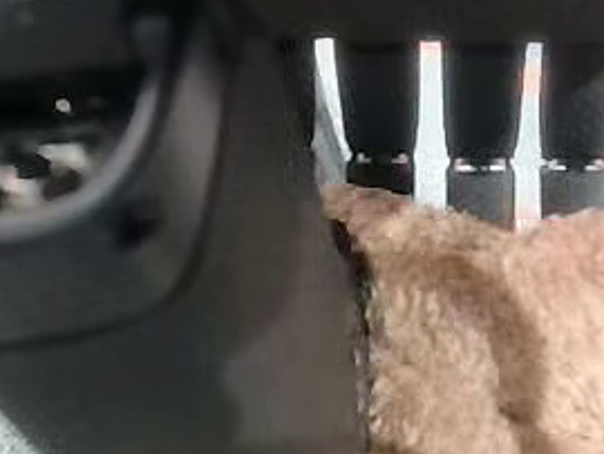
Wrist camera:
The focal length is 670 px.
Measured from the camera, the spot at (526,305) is 8.9 cm away.
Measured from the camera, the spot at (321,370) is 7.3 cm away.
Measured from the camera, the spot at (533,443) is 8.5 cm away.
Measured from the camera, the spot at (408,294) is 9.8 cm away.
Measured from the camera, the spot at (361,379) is 9.3 cm away.
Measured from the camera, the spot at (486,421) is 8.8 cm away.
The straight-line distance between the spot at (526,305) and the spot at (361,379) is 2.5 cm.
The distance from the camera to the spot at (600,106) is 12.0 cm.
